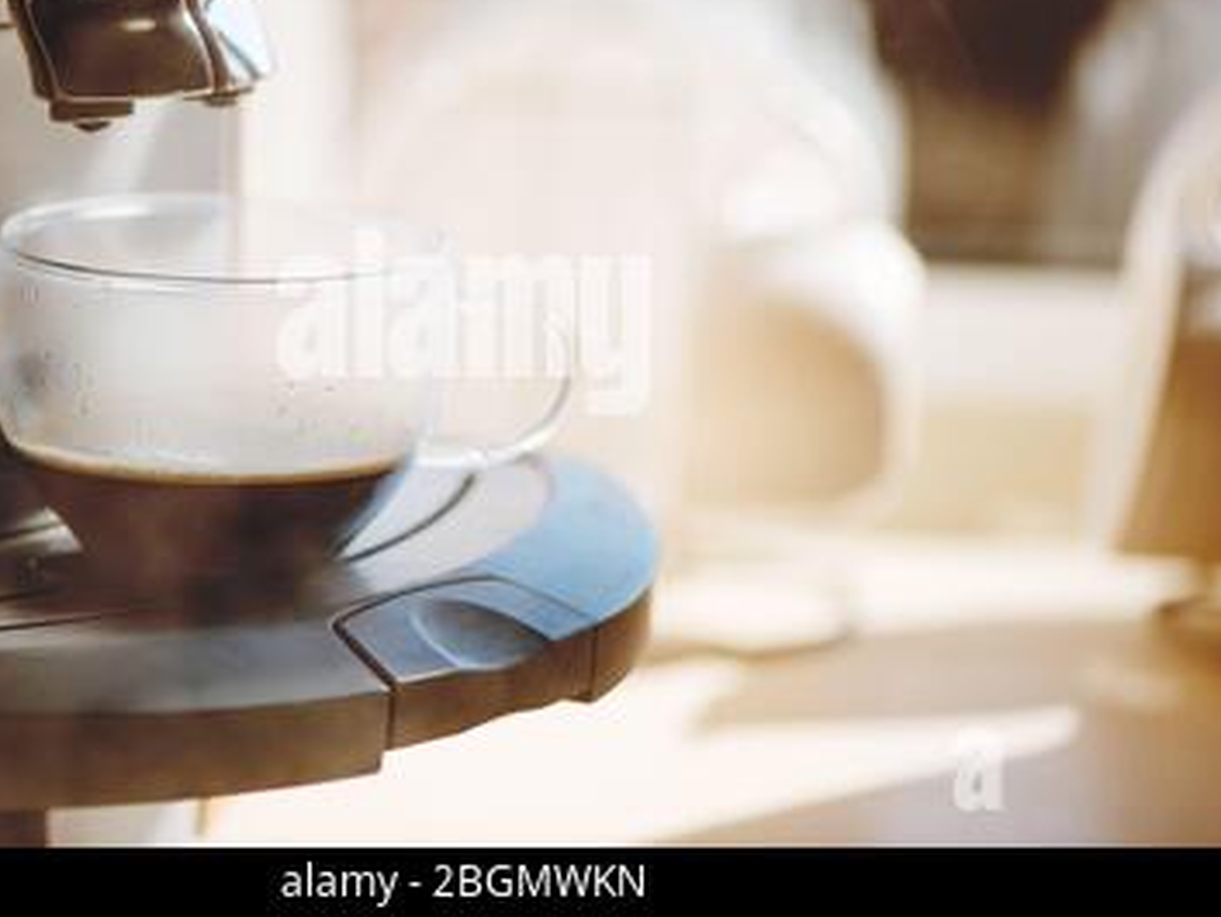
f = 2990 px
Question: how far away is the clear glass coffee cup seen at (x=219, y=375) from the camera in this shot
Round it. Tell me briefly.
Answer: Somewhere near 0.56 m.

